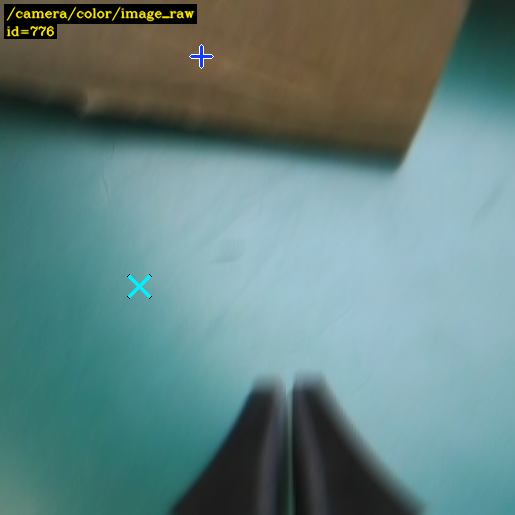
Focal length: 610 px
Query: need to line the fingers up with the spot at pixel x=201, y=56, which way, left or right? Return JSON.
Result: {"answer": "left"}
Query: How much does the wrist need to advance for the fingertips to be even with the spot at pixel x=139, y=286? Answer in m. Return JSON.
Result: {"answer_m": 0.094}
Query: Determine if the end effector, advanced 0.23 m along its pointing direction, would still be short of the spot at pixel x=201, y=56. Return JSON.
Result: {"answer": false}
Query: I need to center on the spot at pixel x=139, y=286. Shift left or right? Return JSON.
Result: {"answer": "left"}
